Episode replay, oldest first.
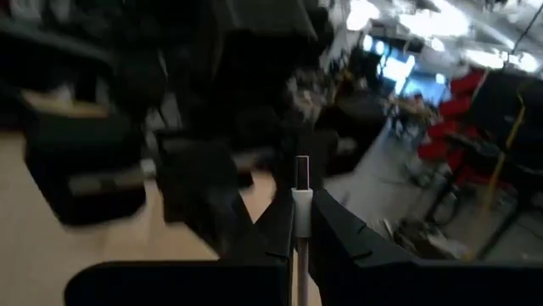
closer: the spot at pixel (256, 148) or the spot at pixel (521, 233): the spot at pixel (256, 148)
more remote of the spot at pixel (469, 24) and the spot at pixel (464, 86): the spot at pixel (469, 24)
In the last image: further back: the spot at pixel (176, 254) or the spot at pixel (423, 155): the spot at pixel (423, 155)
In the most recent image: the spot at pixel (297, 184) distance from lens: 0.10 meters
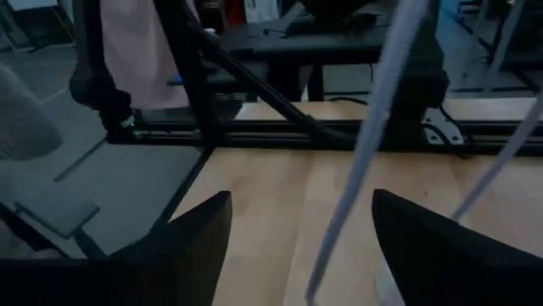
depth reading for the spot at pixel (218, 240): 0.09 meters
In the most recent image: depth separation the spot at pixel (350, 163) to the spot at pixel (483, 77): 1.88 meters
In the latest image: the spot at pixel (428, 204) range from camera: 0.37 meters
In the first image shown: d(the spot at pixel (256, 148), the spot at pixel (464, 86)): 3.97 meters
